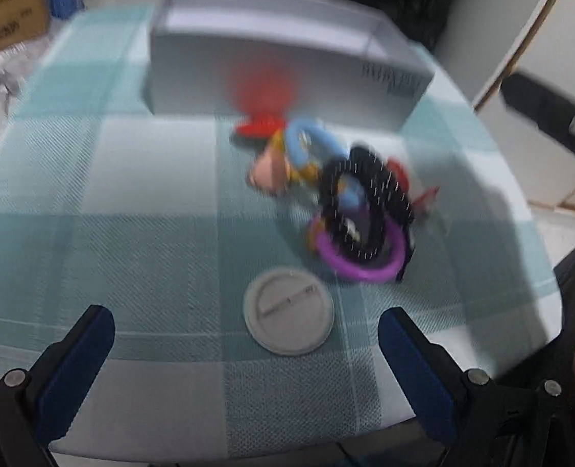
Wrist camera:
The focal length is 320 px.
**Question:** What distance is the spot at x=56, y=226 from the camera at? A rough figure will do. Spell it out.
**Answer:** one hundred twenty-eight millimetres

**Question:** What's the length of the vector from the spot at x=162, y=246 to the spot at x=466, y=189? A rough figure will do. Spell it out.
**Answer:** two hundred twenty-six millimetres

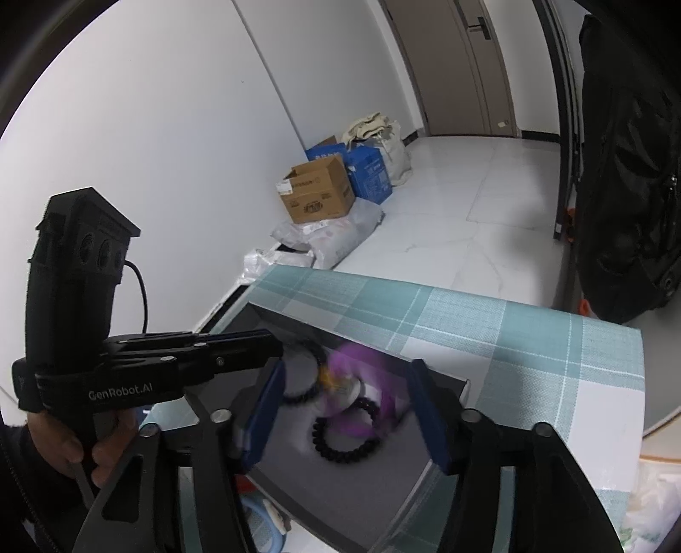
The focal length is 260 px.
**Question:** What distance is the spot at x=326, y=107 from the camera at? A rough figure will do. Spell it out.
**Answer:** one thousand one hundred eighty-three millimetres

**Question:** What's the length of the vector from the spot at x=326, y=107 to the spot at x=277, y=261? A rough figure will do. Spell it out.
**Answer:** nine hundred forty-two millimetres

